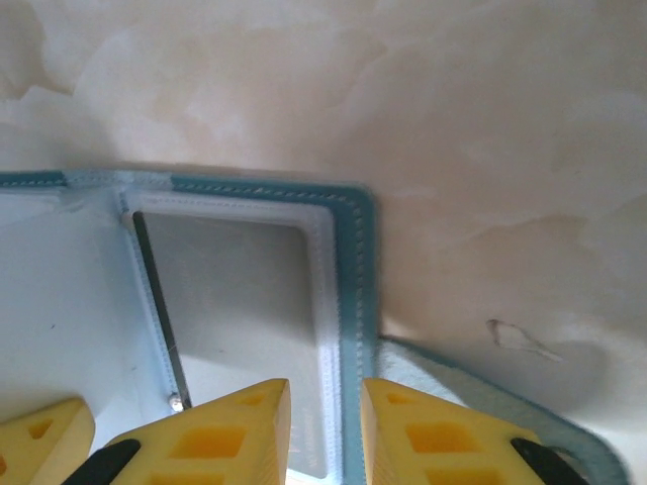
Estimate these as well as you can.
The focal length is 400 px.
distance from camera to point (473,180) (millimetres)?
Somewhere near 78 mm.

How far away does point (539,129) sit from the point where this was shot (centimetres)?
I'd estimate 6.9 cm.

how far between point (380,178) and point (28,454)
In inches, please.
Straight line: 4.1 in.

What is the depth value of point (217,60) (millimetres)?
I'd say 90 mm.

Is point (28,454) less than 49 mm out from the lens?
No

